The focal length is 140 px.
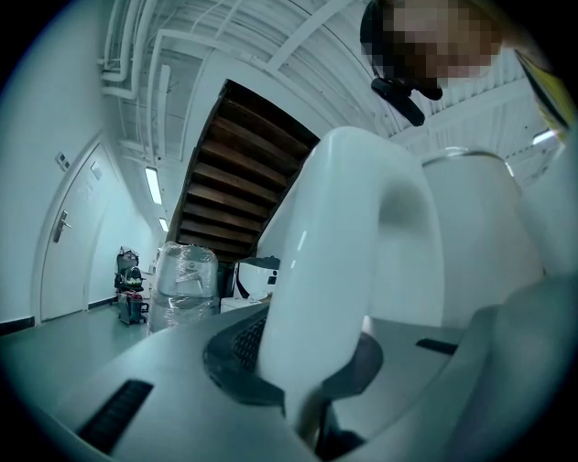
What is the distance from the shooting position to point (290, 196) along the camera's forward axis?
2.078 meters

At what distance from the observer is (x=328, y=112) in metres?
1.163

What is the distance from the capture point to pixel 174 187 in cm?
228.5

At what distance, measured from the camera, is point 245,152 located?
4.846ft

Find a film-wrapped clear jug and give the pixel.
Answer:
(183, 284)

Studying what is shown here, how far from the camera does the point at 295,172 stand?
179.9 centimetres

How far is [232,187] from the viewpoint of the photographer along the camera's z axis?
1640mm

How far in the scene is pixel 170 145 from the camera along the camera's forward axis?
1459mm

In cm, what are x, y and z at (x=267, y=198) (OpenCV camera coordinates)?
(-30.7, -44.9, 188.4)

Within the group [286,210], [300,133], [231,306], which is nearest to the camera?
[231,306]

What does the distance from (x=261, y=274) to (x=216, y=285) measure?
44.1 cm

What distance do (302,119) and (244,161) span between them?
2.642 ft

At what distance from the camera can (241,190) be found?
1.721 meters

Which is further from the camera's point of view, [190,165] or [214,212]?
[214,212]

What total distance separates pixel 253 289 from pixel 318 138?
1.872 meters

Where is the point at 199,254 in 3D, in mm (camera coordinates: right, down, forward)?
(-781, 207, 1069)

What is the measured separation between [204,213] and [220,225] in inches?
13.70

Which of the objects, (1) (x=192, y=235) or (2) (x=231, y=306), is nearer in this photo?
(2) (x=231, y=306)
